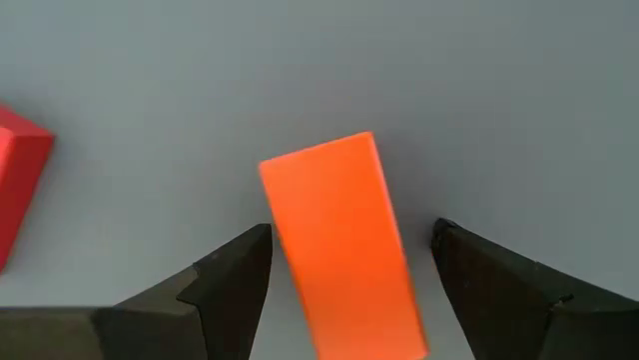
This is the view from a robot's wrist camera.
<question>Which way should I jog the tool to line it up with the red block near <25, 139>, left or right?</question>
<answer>left</answer>
